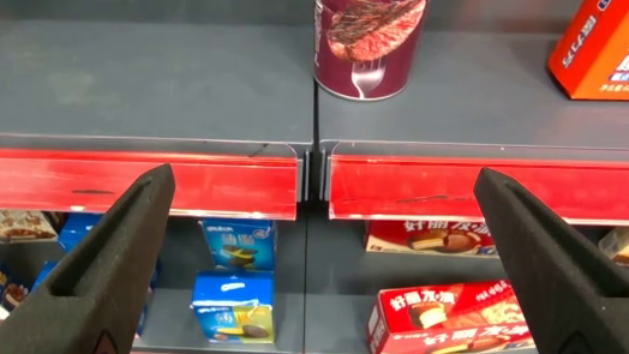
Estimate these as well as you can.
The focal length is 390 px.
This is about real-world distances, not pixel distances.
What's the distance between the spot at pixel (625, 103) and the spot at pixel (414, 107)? 5 inches.
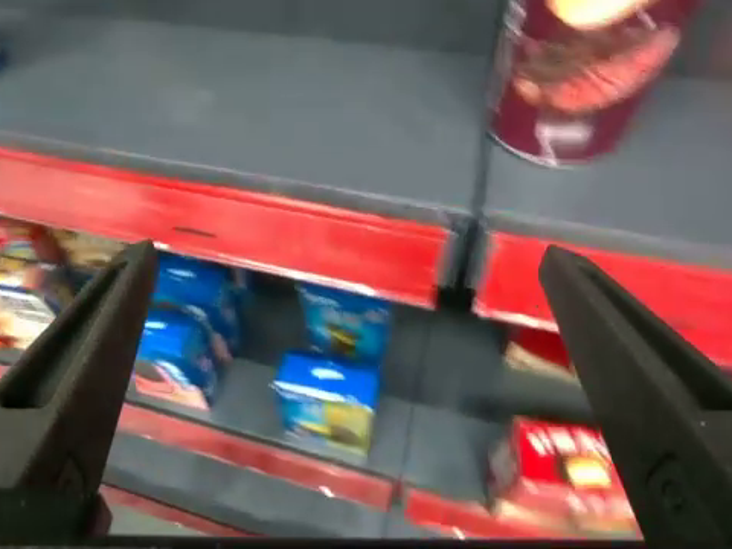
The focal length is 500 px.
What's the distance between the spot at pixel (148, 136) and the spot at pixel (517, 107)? 8 inches.
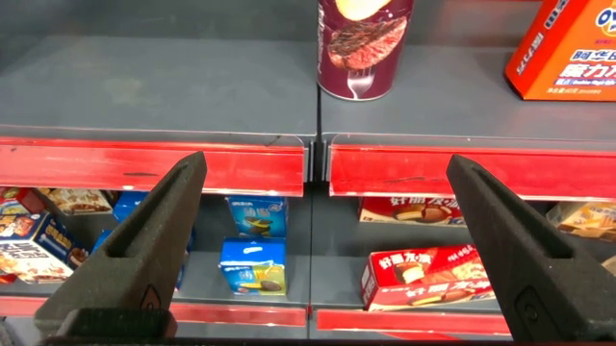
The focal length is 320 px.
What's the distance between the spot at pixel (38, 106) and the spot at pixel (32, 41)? 5 inches.
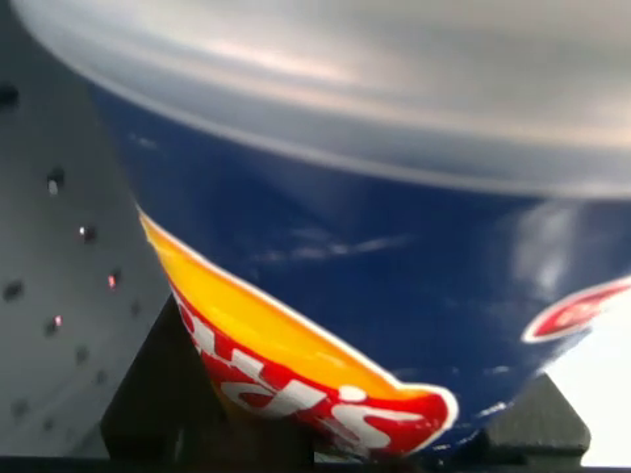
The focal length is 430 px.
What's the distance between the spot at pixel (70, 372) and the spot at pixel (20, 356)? 1 inch.
